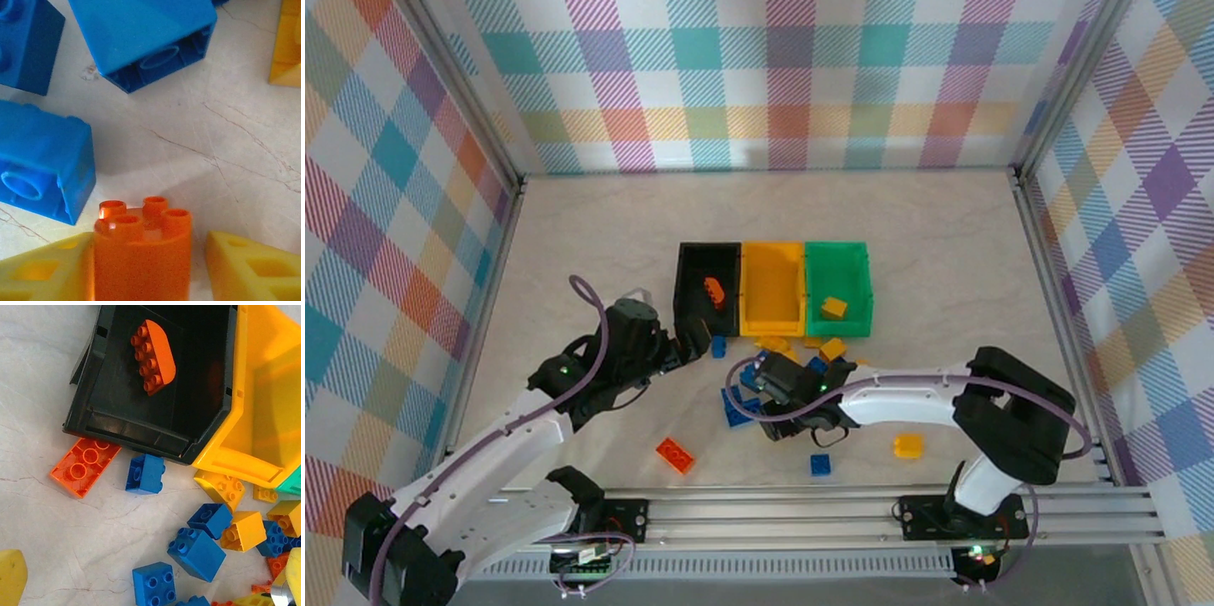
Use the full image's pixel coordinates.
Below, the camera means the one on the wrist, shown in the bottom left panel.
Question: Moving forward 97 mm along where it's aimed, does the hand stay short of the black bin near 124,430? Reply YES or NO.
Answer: YES.

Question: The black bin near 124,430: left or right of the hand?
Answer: left

